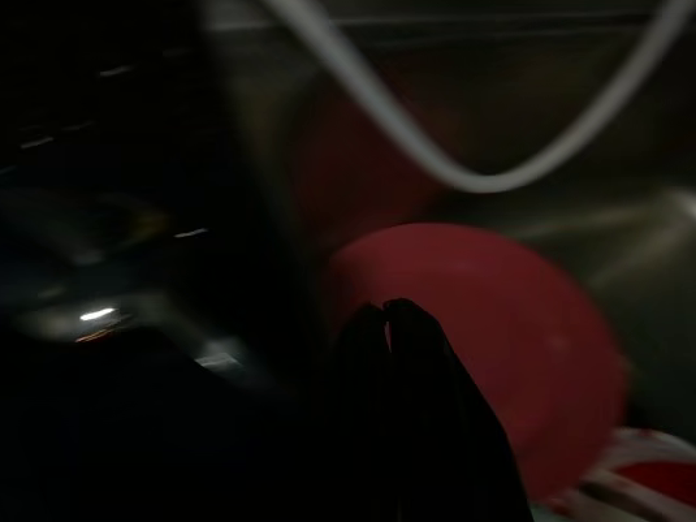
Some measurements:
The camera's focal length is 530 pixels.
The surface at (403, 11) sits ten inches from the camera.
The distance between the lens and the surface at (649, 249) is eighteen inches.
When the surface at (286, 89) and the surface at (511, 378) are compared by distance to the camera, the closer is the surface at (286, 89).
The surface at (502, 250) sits sixteen inches from the camera.
